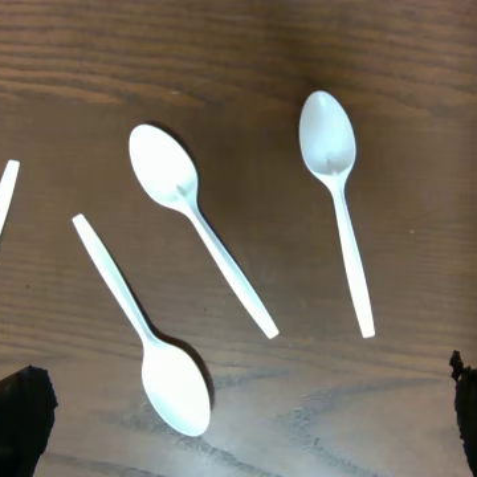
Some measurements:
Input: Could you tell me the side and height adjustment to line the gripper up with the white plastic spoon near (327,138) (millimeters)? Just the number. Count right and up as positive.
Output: +53, +5
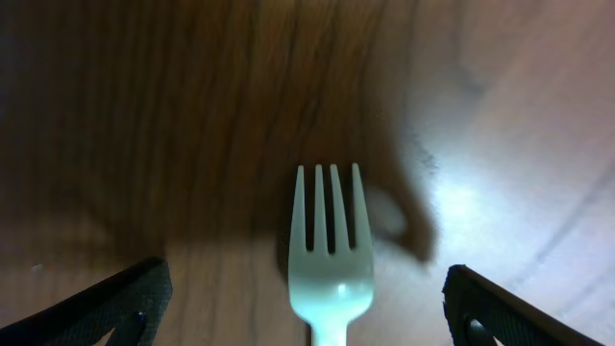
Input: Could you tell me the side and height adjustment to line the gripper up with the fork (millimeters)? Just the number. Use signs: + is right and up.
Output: +7, +7
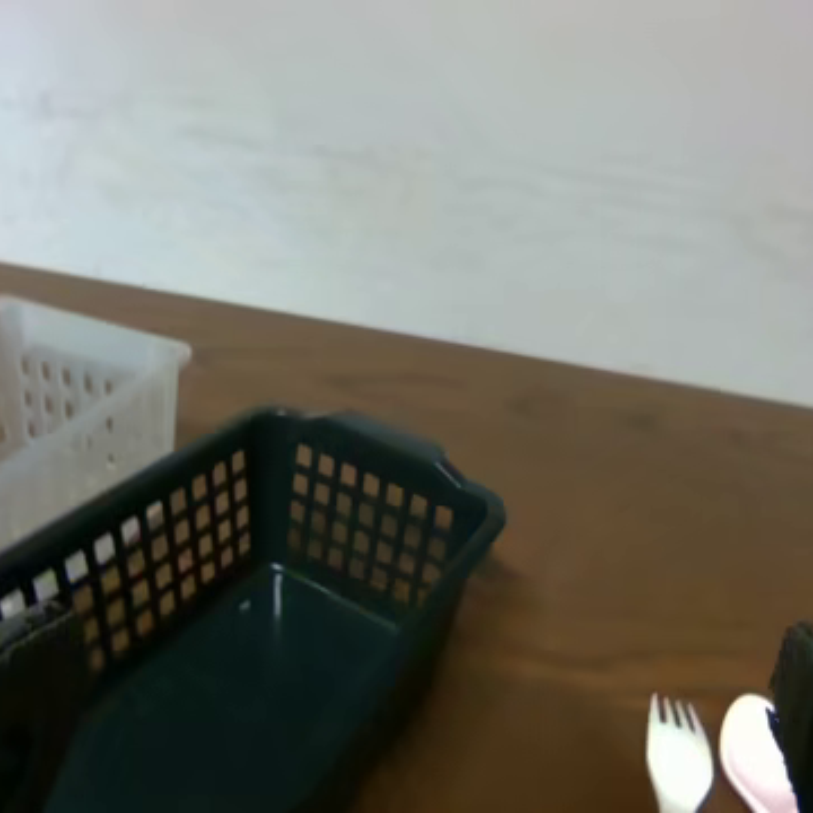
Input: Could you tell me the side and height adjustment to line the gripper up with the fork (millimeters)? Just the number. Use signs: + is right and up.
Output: +103, -182
